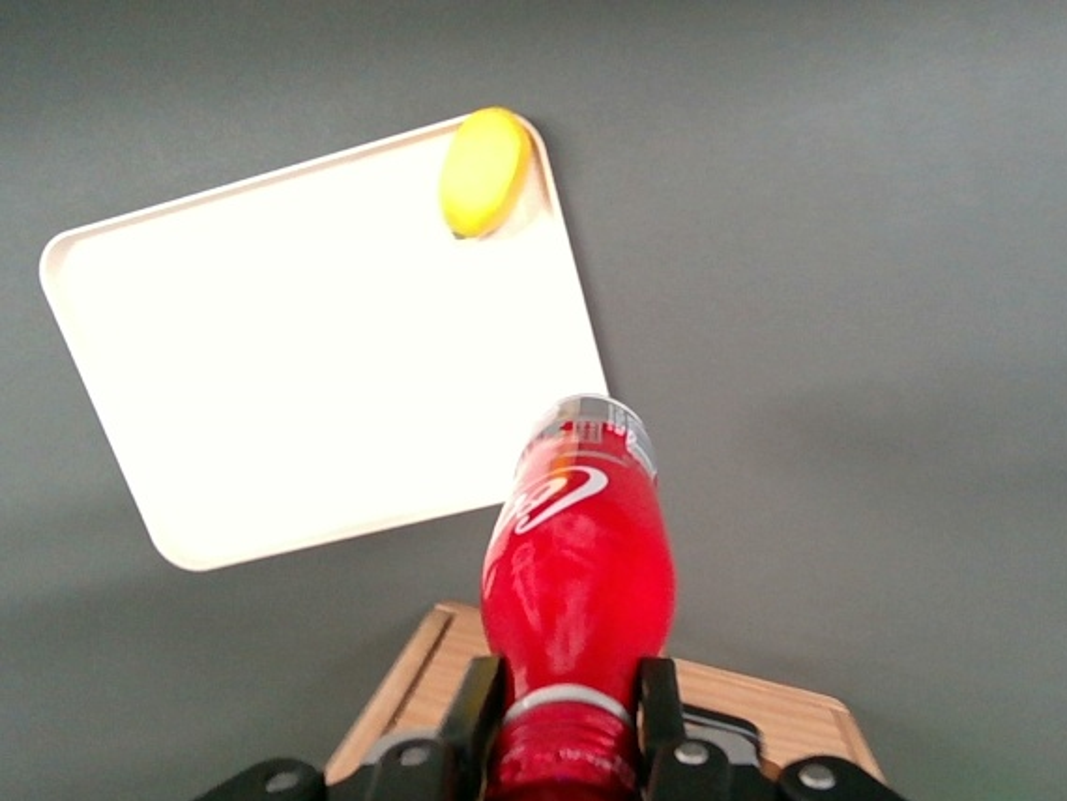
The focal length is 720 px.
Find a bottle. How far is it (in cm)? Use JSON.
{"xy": [571, 564], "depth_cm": 16.2}
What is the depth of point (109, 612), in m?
0.589
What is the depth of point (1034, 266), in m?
0.501
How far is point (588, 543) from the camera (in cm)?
16.8
